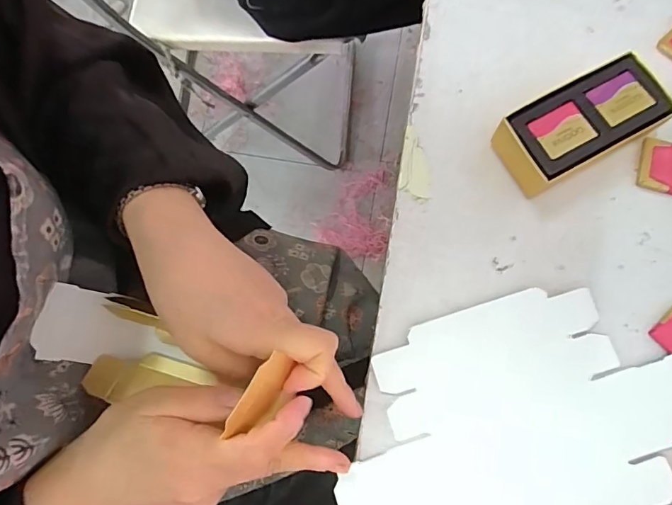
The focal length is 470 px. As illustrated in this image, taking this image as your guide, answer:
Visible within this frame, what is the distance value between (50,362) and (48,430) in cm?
5.1

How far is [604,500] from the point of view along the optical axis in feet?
0.910

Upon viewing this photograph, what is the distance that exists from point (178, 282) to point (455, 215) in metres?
0.199

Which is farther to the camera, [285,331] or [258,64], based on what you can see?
[258,64]

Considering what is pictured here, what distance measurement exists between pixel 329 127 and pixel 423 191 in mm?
935

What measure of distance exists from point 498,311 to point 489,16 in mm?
246

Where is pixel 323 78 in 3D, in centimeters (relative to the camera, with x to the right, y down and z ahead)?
(-3.3, -45.3, 125.9)

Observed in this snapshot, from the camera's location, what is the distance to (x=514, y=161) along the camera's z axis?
1.102 feet

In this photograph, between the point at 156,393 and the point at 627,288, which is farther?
the point at 627,288

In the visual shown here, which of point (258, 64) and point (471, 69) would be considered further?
point (258, 64)

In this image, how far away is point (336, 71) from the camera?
1.263 m

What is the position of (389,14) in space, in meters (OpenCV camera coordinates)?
(0.079, -0.344, 0.702)

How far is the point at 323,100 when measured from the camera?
1249mm

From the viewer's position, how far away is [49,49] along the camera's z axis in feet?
0.937

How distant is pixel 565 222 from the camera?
337 millimetres

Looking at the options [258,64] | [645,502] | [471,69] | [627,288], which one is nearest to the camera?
[645,502]

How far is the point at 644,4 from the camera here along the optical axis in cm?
39.4

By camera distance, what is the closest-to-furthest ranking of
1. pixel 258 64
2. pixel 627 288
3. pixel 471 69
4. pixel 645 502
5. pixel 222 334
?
pixel 222 334
pixel 645 502
pixel 627 288
pixel 471 69
pixel 258 64

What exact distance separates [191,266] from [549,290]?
0.237 m

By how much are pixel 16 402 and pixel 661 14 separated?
21.53 inches

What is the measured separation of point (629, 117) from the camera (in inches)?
12.86

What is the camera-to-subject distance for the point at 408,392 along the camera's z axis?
0.990 feet

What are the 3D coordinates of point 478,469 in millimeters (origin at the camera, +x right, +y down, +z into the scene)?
(91, 139, 289)
